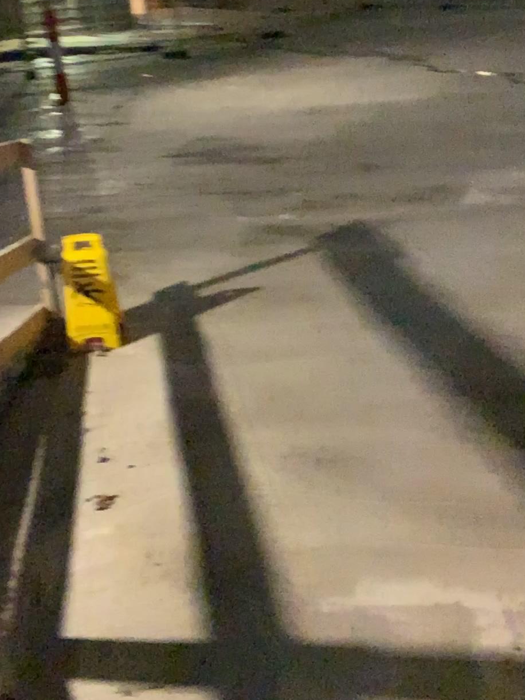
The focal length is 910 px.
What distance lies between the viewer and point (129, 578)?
3.32 metres

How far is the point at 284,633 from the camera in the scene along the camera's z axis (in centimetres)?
302

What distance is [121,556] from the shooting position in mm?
3434

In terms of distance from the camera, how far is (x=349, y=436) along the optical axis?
4.04 metres

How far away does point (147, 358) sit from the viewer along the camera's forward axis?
487 cm

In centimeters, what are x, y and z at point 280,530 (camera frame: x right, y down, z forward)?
(7, 68, 350)

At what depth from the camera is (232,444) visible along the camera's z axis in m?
4.07

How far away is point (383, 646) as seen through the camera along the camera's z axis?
2.94 metres

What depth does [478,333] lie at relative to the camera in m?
4.81

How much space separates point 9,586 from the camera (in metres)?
3.31

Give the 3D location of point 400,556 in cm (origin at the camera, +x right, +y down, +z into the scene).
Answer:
(48, 72, 330)
